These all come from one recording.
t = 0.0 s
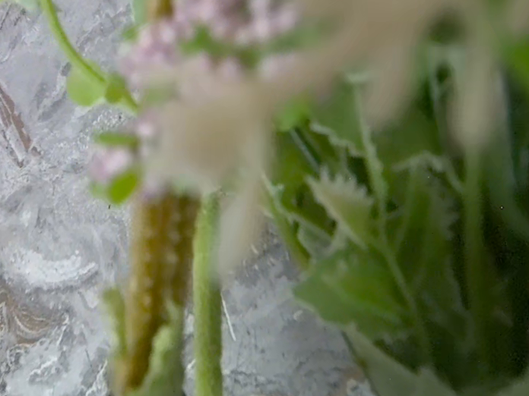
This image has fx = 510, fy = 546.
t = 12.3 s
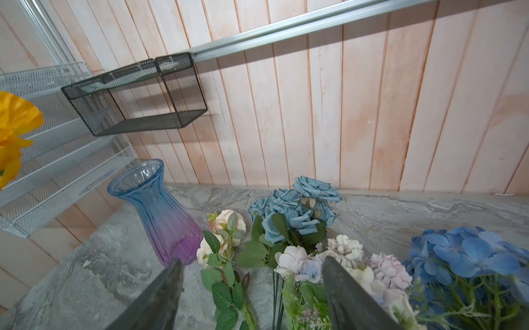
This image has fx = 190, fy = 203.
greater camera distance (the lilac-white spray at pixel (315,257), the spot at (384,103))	the spot at (384,103)
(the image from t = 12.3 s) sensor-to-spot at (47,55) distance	55.3 centimeters
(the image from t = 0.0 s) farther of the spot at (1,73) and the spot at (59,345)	the spot at (1,73)
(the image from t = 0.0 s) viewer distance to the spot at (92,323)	18.0 centimeters
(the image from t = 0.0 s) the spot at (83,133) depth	19.3 centimeters
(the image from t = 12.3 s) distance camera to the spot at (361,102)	40.8 centimeters
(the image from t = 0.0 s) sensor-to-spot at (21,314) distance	19.6 centimeters
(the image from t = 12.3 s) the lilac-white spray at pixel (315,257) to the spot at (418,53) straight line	39.1 centimeters
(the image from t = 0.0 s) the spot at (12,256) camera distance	20.2 centimeters
